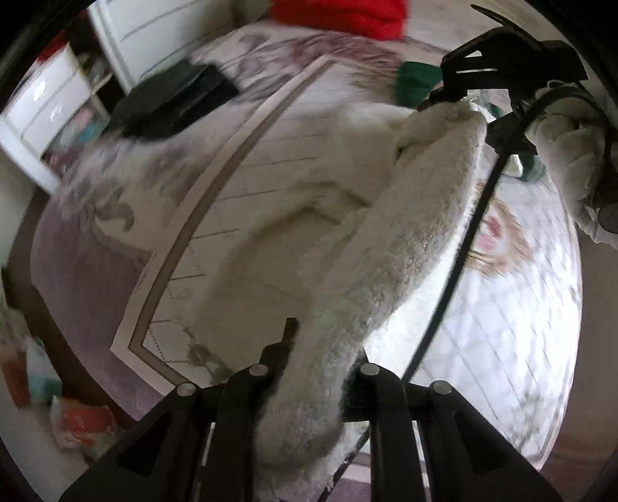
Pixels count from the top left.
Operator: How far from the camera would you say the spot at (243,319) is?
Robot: 274 mm
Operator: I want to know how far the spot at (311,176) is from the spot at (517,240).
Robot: 373 mm
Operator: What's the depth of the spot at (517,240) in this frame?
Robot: 310 mm
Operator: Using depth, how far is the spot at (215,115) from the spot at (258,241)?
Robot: 332 mm
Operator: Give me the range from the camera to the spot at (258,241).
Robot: 309 mm
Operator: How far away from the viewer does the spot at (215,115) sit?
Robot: 410 mm
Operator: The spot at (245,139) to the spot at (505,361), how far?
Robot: 551 mm
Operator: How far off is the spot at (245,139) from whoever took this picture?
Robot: 377 mm
